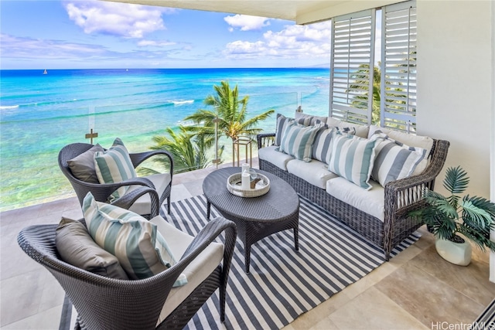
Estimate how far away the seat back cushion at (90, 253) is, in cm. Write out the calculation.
Edge pixels: (62, 217), (122, 280)
Physical span ≈ 34.4 cm
Span in the image = √((122 - 62)² + (280 - 217)²) = 87 px
Focal length ≈ 260 px
Depth = focal length × physical span / span in the image = 260 × 34.4 / 87 = 102.8 cm
